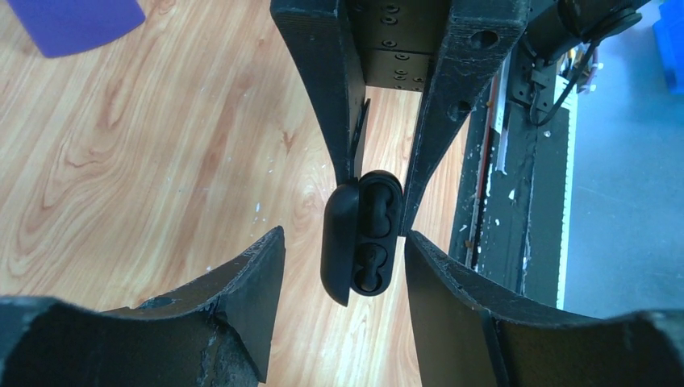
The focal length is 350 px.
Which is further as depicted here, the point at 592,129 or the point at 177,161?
the point at 592,129

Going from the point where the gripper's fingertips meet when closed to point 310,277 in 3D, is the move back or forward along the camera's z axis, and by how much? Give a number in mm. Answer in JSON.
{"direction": "forward", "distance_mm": 188}

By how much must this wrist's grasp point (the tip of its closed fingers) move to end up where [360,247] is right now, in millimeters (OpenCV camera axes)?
(8, 7, 21)

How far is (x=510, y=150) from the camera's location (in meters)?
0.44

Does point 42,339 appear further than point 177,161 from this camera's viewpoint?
No

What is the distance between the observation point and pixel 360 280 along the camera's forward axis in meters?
0.17

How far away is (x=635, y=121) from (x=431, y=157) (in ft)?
1.84

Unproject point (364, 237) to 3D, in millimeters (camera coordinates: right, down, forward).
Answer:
(8, 20, 171)

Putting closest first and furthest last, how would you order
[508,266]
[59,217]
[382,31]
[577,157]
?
[382,31] → [59,217] → [508,266] → [577,157]

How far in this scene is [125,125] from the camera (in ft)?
1.03

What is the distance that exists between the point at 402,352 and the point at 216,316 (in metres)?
0.32

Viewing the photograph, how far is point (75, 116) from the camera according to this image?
302 millimetres

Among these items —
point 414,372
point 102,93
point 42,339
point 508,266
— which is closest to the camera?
point 42,339

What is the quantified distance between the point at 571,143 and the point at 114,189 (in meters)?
0.54

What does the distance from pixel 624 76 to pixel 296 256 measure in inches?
22.85

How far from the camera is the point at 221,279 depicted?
90 millimetres

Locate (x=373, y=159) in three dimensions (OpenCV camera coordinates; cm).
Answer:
(2.7, -4.1, 38.1)

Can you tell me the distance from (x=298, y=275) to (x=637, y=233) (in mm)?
476

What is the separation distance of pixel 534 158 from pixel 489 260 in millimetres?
153

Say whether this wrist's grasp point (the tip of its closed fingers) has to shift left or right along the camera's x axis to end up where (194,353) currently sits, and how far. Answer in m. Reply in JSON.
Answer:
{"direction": "left", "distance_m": 0.025}

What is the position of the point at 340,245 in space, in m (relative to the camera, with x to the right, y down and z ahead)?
(-0.003, 0.022, 0.160)

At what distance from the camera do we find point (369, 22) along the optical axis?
0.419ft

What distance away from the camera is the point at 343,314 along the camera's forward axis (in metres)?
0.34

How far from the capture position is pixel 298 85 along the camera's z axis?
1.220 feet

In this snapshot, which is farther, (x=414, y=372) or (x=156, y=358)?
(x=414, y=372)

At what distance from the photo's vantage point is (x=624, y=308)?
0.45 metres

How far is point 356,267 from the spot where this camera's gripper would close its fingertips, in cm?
2.9
